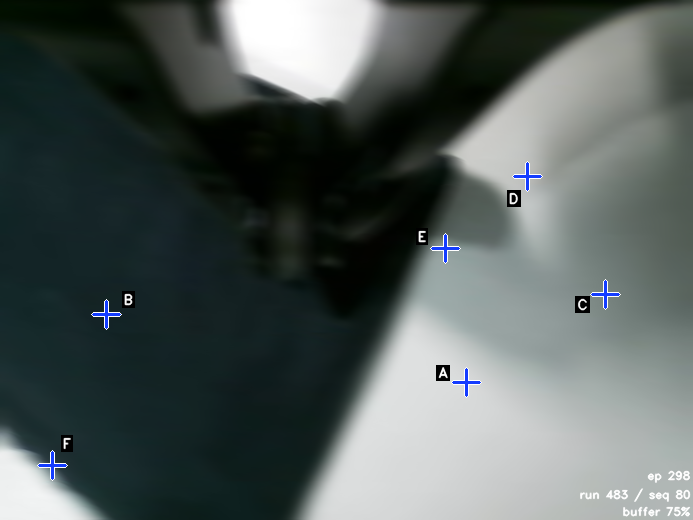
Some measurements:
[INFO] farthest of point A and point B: point B
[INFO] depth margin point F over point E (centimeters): 13.1
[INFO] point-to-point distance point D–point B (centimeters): 24.4
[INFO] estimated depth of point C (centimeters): 16.9
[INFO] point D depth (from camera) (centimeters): 16.6
